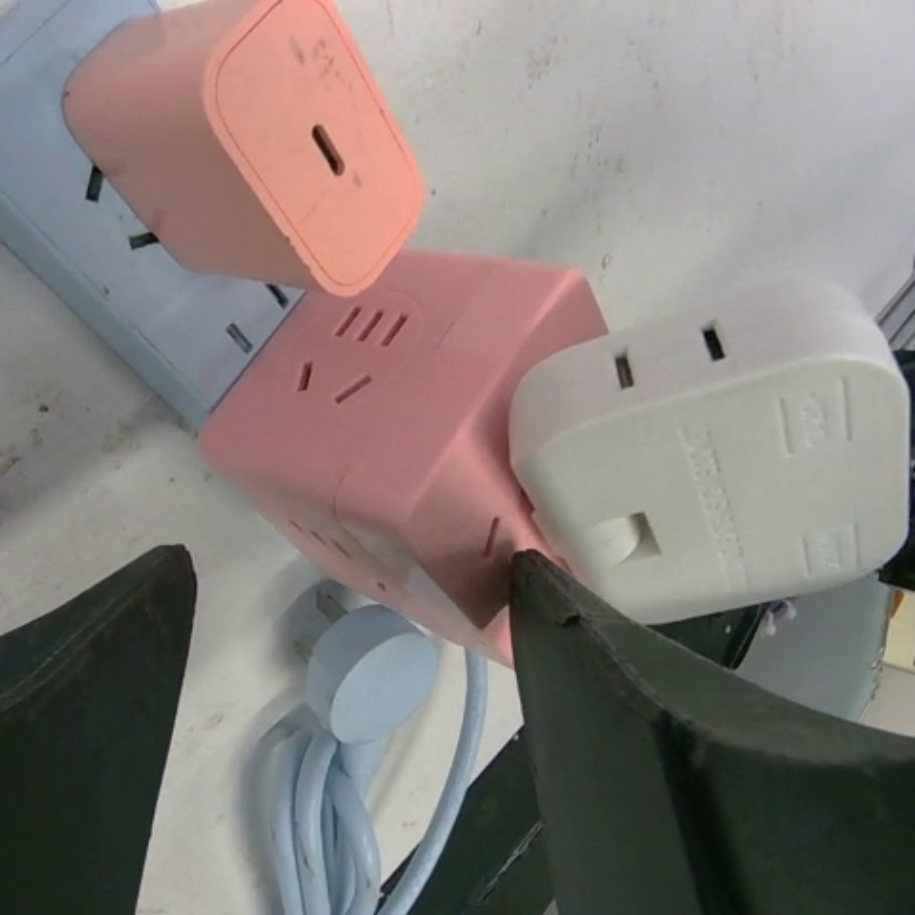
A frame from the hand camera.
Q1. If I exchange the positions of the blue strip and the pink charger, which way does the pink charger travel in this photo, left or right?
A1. left

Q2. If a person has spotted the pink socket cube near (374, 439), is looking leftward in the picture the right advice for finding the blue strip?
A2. yes

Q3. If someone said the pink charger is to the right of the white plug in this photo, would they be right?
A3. no

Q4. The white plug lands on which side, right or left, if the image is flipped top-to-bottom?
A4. right

